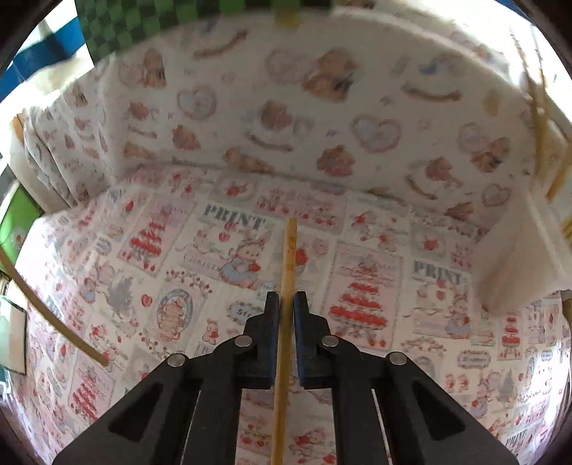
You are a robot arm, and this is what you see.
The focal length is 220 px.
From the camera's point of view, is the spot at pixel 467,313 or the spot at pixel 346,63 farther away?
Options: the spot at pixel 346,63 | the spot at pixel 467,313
the spot at pixel 467,313
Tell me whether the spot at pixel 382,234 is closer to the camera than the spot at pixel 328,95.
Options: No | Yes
No
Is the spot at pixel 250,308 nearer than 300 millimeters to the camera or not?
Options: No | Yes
Yes
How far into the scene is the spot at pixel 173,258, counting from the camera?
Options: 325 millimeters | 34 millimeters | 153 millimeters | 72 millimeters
153 millimeters
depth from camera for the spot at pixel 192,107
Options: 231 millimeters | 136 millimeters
136 millimeters
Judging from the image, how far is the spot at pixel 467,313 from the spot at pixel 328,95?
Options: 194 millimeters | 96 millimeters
194 millimeters
